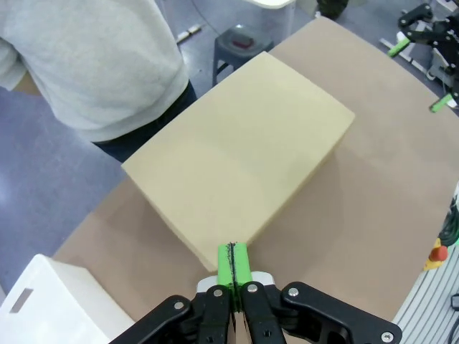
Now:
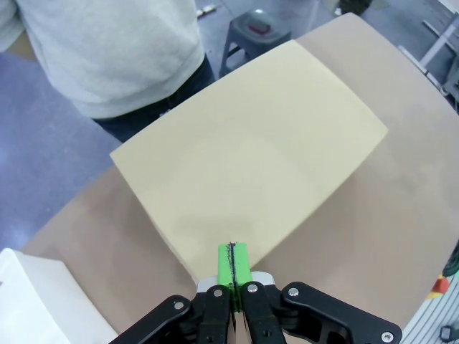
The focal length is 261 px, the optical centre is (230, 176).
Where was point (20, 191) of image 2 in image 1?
[34, 223]
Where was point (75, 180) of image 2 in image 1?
[86, 208]
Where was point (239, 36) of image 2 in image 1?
[225, 53]
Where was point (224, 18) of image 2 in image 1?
[210, 36]
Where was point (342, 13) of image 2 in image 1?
[320, 15]
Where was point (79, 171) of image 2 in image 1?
[90, 198]
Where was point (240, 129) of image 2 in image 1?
[226, 133]
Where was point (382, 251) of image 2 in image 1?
[373, 227]
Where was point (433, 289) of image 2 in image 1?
[431, 258]
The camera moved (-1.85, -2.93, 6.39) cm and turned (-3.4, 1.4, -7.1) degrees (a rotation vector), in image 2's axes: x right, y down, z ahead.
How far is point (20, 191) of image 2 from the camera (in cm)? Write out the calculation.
Same point in image 1: (34, 223)
Lens distortion: too large to triangulate
Depth ≈ 133.1 cm
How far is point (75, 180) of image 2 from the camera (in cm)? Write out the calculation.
Same point in image 1: (86, 208)
Lens distortion: too large to triangulate
Depth ≈ 137.8 cm
